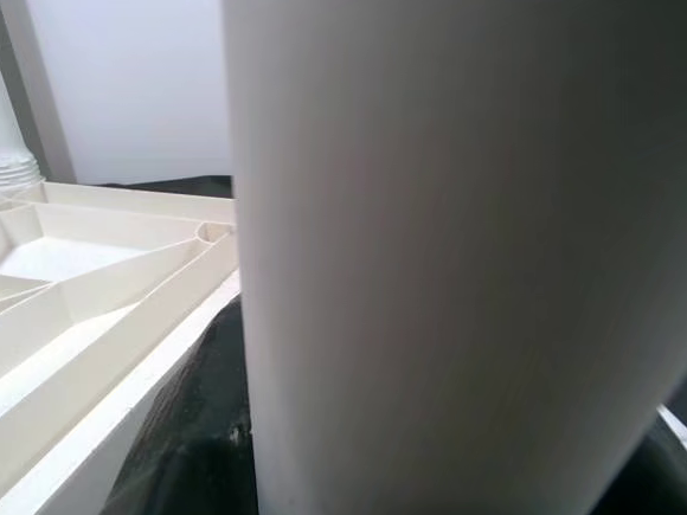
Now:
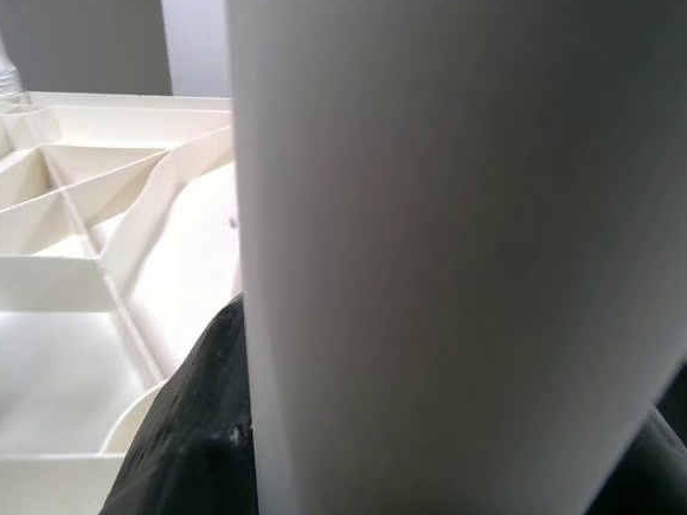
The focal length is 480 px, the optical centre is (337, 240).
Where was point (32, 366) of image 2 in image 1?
out of view
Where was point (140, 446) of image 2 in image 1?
on the gripper
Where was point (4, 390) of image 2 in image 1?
out of view
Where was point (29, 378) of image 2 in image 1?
out of view
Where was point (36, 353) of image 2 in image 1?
out of view
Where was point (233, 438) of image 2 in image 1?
on the gripper
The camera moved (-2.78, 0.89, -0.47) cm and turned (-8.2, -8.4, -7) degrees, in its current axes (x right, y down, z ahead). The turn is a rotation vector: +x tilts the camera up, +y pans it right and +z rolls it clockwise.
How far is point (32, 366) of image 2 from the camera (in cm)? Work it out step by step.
In image 1: out of view, so can't triangulate
Depth ≈ 20.9 cm
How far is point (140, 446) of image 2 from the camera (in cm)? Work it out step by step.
In image 1: it moves with the camera, so can't triangulate
Depth ≈ 6.1 cm
